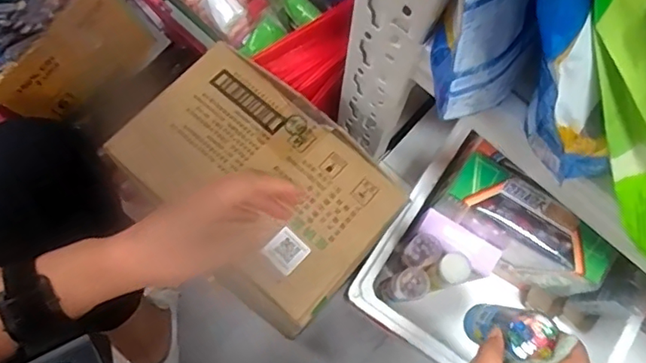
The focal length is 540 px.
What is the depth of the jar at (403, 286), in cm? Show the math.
Opposite edges: (381, 298), (428, 275)
Actual size ≈ 6.3 cm
Apparent size = sqrt((428 - 381)^2 + (298 - 275)^2) = 52 px
Distance from the camera = focal length * actual size / apparent size = 540 * 6.3 / 52 = 65.4 cm
